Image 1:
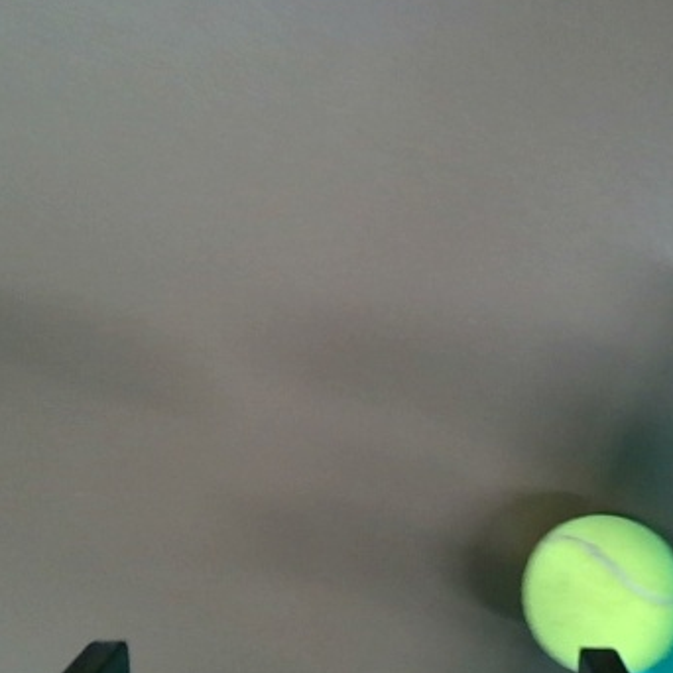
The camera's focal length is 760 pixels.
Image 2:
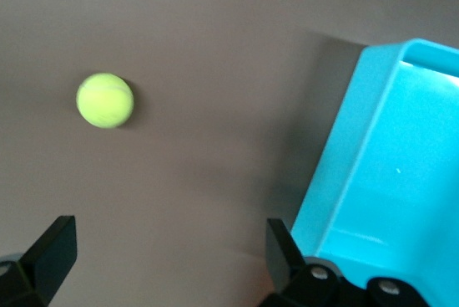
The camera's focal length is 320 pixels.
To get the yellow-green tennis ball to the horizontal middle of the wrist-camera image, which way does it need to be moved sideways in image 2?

right

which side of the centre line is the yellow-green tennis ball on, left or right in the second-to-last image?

right

